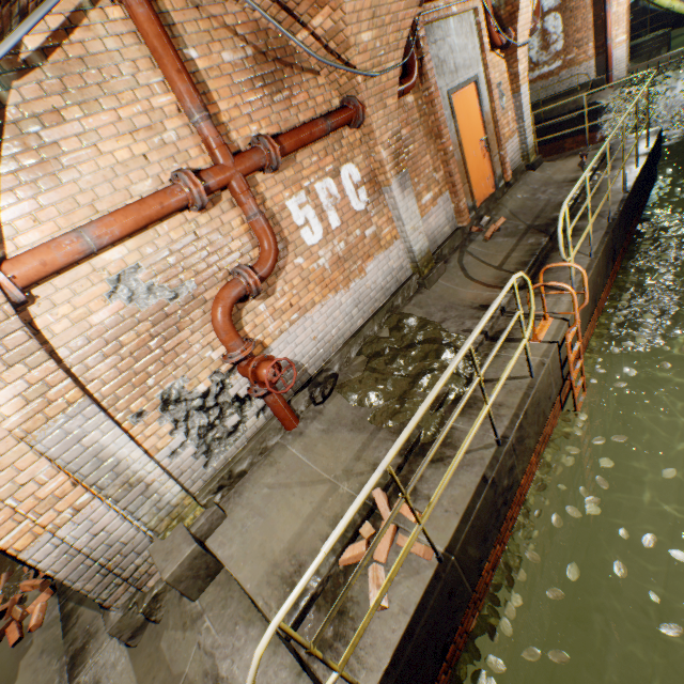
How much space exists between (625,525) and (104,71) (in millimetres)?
9721

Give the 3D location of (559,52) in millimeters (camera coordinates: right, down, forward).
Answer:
(8709, -11577, 13695)

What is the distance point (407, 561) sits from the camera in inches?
115

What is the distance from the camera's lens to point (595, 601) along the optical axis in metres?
5.59

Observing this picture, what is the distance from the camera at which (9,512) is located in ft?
8.85

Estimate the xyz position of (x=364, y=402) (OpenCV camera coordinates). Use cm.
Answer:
(29, 77, 436)

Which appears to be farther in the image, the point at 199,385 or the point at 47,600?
the point at 47,600

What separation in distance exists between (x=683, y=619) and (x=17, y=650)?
30.5 ft

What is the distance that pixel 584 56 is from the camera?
525 inches

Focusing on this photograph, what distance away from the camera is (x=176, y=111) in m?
3.20

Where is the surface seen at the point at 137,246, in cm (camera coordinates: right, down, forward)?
(-184, -86, 308)

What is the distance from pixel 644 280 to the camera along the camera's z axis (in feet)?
30.6

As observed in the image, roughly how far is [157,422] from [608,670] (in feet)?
23.7

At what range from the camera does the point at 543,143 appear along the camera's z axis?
13961 millimetres

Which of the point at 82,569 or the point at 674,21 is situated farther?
the point at 674,21

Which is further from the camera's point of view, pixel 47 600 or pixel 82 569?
pixel 47 600

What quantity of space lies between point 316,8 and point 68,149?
2772 millimetres

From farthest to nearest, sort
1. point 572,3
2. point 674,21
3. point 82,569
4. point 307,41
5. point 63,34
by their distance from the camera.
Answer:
point 674,21 → point 572,3 → point 307,41 → point 82,569 → point 63,34

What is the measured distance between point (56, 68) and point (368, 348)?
13.4 ft

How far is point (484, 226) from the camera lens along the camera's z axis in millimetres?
6961

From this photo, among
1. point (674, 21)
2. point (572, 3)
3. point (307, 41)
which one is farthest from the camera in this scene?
point (674, 21)

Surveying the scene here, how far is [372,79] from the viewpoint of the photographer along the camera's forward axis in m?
4.29

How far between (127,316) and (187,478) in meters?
1.75
